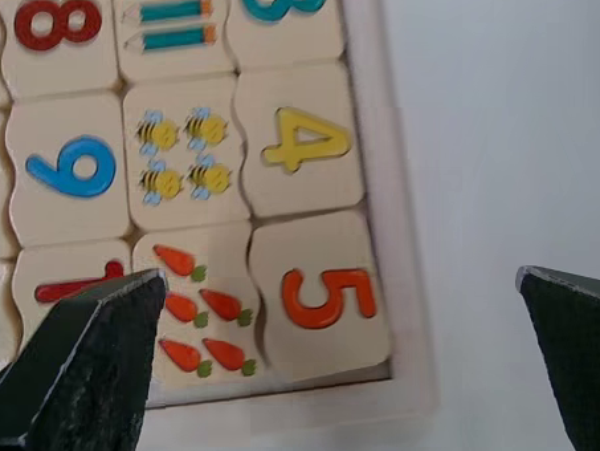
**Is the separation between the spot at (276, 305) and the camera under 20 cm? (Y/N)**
Y

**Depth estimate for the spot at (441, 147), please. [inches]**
I'd say 4.9 in.

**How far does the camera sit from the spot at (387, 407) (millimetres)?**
I'd say 118 mm.

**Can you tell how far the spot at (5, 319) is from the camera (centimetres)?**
11.6 cm.

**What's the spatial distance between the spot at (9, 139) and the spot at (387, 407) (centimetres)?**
That's roughly 10.9 cm.

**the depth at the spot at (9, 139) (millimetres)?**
Looks like 122 mm.

